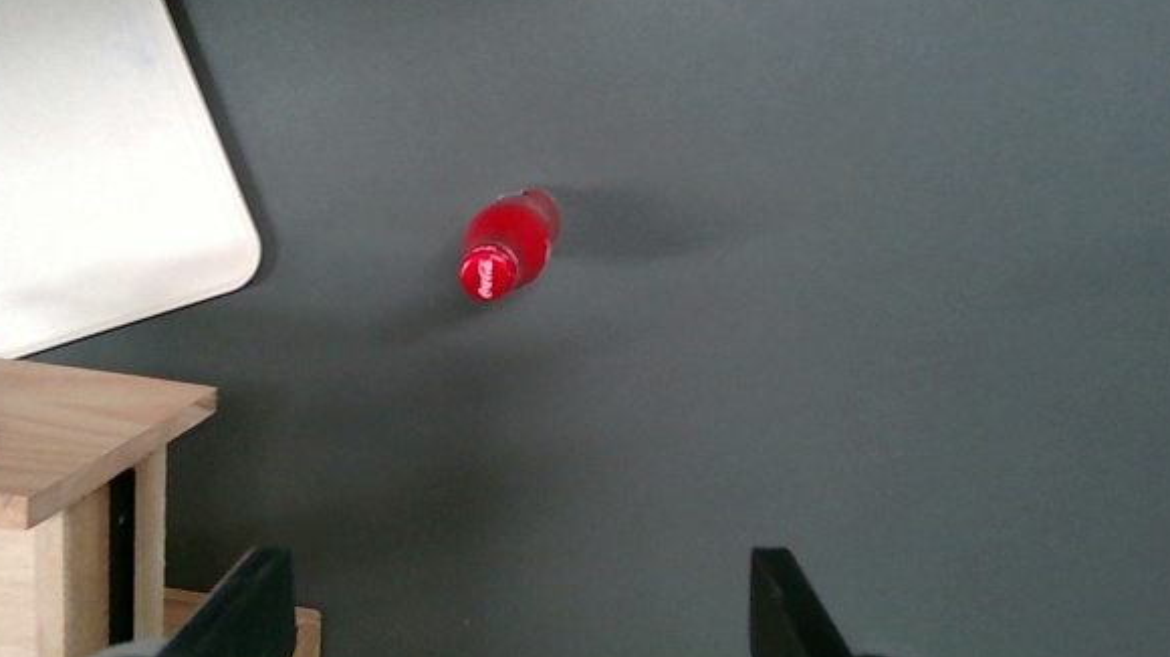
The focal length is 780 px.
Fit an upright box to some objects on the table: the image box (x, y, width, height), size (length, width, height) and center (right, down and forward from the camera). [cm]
- red bottle: [460, 189, 101, 111]; [4.9, 4.3, 17.7]; [-4.0, -6.3, 48.6] cm

